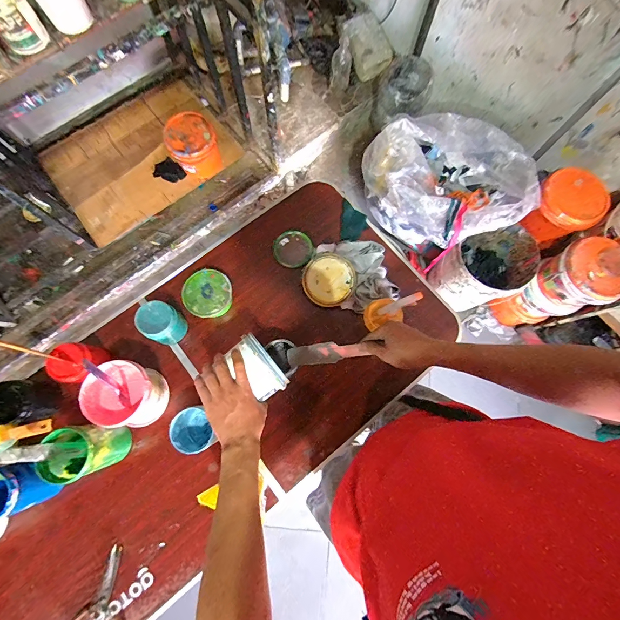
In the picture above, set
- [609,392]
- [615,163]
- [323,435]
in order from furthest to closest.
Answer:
1. [615,163]
2. [323,435]
3. [609,392]

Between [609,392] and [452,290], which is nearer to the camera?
[609,392]

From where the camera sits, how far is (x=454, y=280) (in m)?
1.272

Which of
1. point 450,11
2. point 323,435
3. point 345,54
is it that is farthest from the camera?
point 345,54

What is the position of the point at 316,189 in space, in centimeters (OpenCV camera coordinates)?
(1.7, -33.0, 87.7)

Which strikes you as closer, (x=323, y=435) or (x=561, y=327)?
(x=323, y=435)

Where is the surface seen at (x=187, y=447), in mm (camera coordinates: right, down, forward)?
(-254, 286, 663)

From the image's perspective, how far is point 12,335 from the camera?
1.309 metres

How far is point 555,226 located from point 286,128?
1.198m

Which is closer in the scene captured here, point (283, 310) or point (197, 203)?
point (283, 310)

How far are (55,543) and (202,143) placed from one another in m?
1.373

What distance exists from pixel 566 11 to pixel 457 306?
96.1cm

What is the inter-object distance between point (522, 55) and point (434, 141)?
0.357 metres

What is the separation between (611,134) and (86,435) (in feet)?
5.286

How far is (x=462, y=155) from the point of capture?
1.190 metres

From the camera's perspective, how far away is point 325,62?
158.6 centimetres

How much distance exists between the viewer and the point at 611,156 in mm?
1017

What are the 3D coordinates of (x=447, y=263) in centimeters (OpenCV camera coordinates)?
(54.6, -18.3, 126.1)

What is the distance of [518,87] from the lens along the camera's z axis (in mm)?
1162

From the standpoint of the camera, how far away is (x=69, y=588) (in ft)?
2.118

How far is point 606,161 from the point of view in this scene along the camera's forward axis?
1035 millimetres

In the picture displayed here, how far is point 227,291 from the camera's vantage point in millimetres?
756

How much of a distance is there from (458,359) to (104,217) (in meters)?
1.565
